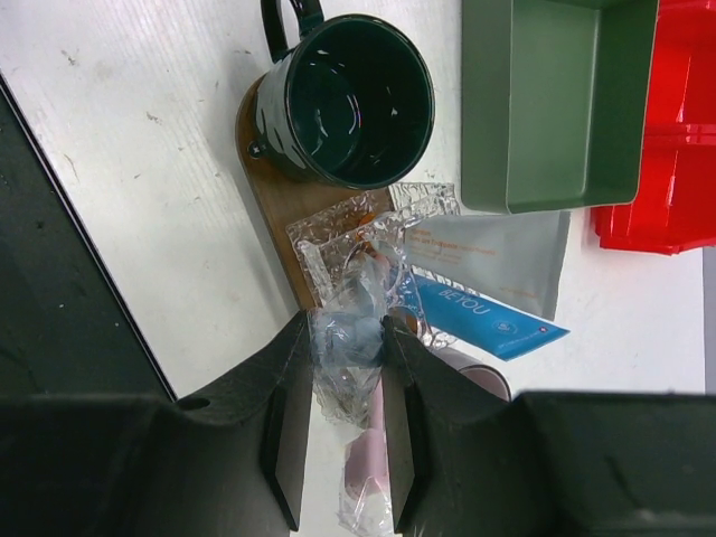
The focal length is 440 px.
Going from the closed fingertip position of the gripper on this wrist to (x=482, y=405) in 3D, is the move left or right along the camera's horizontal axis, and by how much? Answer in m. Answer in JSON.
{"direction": "right", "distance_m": 0.024}

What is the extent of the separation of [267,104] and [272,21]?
0.054 metres

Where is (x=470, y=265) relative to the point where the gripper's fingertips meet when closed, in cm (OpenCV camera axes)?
(6.3, -1.9, 8.3)

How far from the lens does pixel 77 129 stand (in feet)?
0.877

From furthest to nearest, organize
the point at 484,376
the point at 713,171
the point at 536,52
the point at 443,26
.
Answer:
1. the point at 713,171
2. the point at 536,52
3. the point at 443,26
4. the point at 484,376

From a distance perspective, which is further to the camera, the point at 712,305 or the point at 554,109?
the point at 712,305

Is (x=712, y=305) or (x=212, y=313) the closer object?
(x=212, y=313)

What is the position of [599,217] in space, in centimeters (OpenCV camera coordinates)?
(27.5, -5.6, 49.4)

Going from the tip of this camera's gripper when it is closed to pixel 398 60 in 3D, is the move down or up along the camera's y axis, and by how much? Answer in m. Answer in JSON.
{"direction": "up", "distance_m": 0.134}

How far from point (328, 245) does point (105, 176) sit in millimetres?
156

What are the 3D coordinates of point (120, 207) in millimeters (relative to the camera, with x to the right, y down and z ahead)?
(-154, -39, 286)

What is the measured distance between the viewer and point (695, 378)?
0.700 metres

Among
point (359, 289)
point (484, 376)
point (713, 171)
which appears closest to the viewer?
point (359, 289)

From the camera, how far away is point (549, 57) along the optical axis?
16.91 inches

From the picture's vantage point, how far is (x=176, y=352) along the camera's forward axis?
32.0 centimetres

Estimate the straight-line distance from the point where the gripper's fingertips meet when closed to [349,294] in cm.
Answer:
1.0

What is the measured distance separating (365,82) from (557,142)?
0.267 metres

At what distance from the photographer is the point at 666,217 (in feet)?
1.861

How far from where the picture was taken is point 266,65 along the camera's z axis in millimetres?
311

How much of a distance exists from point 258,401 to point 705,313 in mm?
837

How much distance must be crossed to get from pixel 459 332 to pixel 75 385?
25.4 cm

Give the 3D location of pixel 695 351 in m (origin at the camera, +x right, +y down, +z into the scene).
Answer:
(0.534, 0.133, 0.684)

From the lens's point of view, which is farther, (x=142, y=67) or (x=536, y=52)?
(x=536, y=52)

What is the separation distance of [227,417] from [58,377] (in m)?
0.290

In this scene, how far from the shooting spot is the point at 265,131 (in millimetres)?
257

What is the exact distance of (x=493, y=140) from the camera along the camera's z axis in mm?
364

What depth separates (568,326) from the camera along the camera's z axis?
52.3 centimetres
